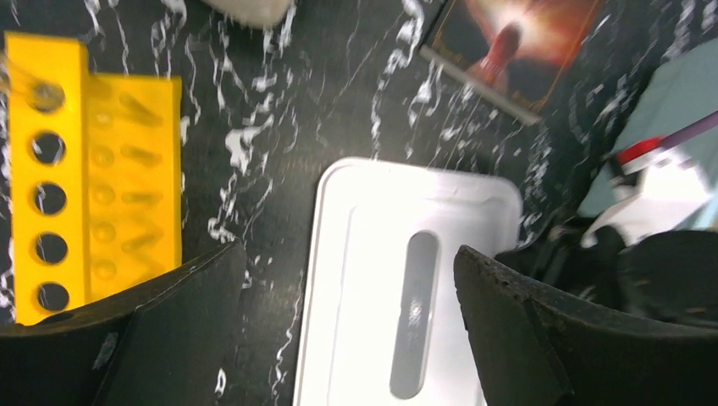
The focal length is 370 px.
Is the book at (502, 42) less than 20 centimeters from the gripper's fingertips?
no
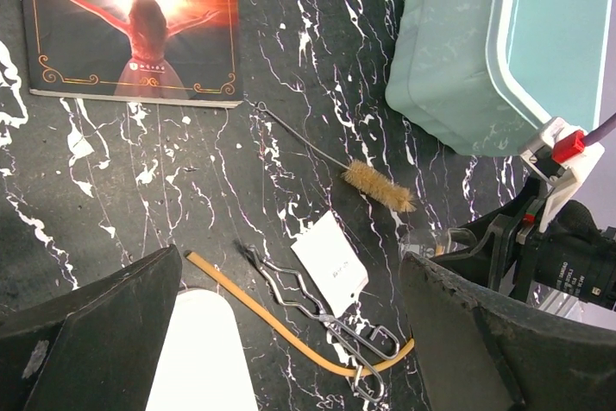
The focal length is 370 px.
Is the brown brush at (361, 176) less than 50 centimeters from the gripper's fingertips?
yes
